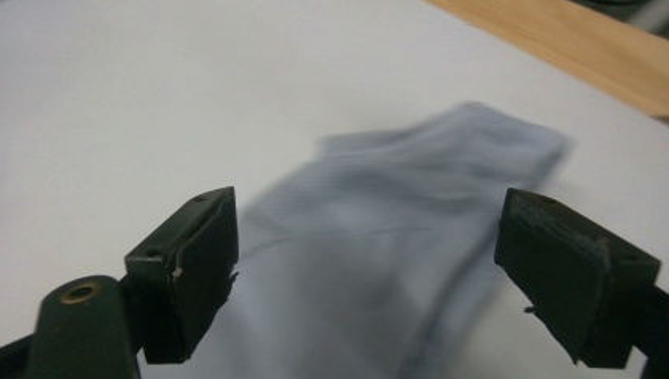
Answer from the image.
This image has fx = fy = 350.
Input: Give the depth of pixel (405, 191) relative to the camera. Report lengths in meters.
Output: 0.188 m or so.
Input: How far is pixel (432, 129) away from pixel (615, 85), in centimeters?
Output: Looks like 14.3 cm.
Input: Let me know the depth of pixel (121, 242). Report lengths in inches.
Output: It's 8.2 in away.
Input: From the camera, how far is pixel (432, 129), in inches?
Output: It's 8.8 in away.
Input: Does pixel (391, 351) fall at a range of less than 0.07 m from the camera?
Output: No
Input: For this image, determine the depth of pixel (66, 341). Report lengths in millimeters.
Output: Around 50 mm.
